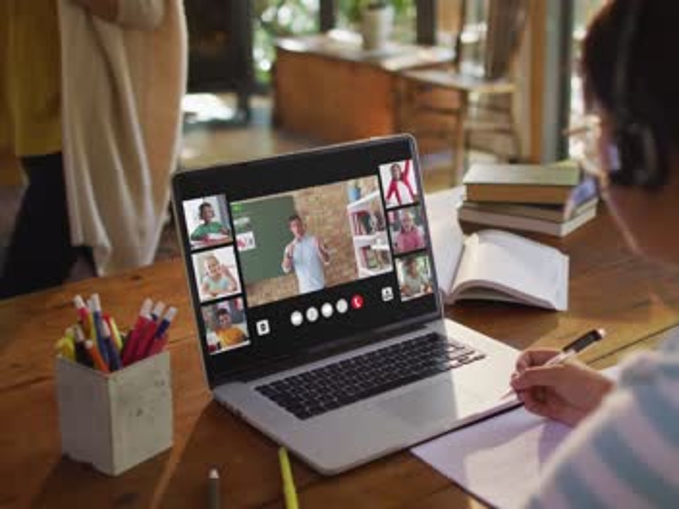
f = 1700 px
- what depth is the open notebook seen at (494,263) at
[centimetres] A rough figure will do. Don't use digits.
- Two hundred twenty-three centimetres
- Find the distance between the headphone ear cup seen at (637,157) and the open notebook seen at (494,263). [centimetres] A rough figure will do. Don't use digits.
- Eighty-two centimetres
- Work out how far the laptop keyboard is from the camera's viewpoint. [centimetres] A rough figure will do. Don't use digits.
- One hundred ninety-three centimetres
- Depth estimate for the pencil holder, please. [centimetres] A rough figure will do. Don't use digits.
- One hundred seventy-two centimetres
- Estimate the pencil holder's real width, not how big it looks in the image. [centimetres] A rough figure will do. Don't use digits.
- Ten centimetres
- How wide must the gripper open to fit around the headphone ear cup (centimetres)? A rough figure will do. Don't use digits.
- Five centimetres
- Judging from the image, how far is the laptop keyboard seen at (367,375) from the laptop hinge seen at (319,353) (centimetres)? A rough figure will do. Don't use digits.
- Eight centimetres
